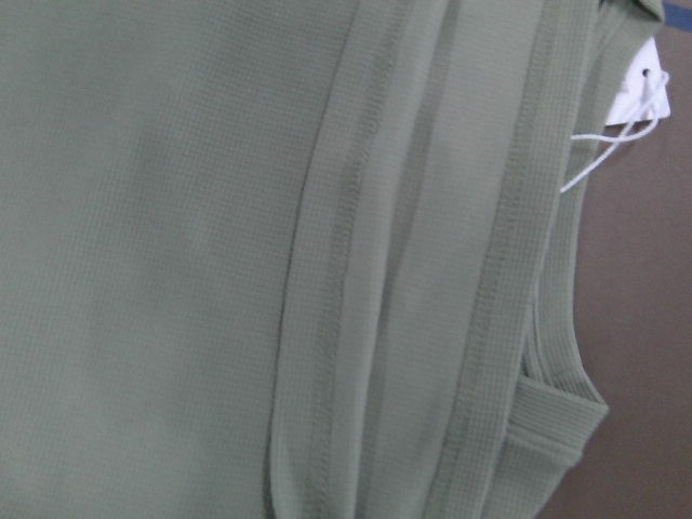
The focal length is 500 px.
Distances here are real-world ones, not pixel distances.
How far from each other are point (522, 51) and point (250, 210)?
12.9 centimetres

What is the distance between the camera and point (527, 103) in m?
0.203

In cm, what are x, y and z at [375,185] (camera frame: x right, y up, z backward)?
(1.1, 2.8, -19.5)

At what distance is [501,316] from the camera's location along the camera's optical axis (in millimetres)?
196

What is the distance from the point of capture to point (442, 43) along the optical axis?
0.205m

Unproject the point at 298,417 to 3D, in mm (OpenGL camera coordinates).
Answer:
(-18, -61, -190)

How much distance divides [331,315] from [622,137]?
136mm

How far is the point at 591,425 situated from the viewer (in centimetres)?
18.9

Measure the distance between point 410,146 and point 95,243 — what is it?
0.129 m

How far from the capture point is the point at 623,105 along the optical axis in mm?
208

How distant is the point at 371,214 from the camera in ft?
0.638

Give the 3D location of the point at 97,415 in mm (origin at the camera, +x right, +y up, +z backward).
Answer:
(-95, -60, -189)

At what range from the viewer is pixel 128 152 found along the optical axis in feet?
0.647

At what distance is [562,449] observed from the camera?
18.7cm

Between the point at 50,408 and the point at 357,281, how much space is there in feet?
0.412

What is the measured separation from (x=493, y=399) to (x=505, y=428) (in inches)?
0.46

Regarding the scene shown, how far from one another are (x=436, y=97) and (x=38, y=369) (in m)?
0.187

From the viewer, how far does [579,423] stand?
0.189 m
